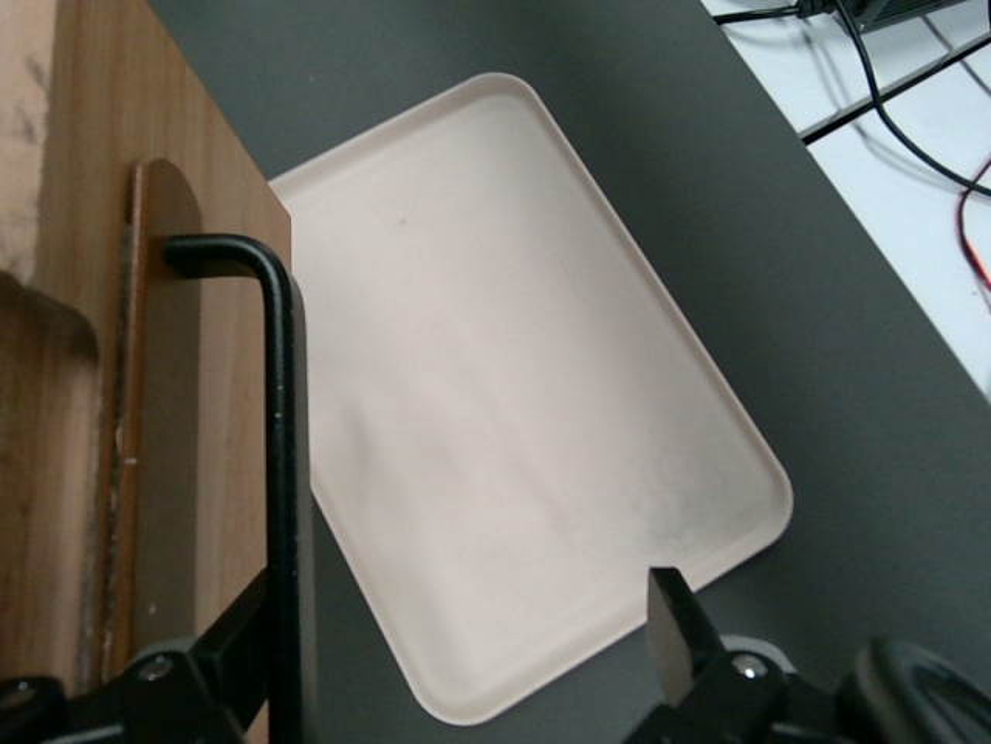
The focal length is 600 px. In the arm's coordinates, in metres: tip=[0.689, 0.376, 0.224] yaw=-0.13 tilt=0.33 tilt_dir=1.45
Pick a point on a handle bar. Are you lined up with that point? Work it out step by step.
Handle bar: at (281, 467)
Going straight down, the gripper lands at: (492, 530)
Error right in the image ≈ -0.037 m
Error up in the image ≈ 0.027 m
Image right, in the arm's axes = (cos(yaw), sin(yaw)) = (cos(-0.13), sin(-0.13)) = (0.992, -0.130)
Image up, in the arm's axes = (-sin(yaw), cos(yaw)) = (0.130, 0.992)
Move = error right * image right + error up * image up = -0.037 * (0.992, -0.130) + 0.027 * (0.130, 0.992) = (-0.033, 0.032) m
Target = tip + move = (0.689, 0.376) + (-0.033, 0.032) = (0.656, 0.408) m
Distance to move = sqrt((-0.033)^2 + 0.032^2) = 0.046 m
Lined up (within 0.02 m)? 0.046 >= 0.02, so no
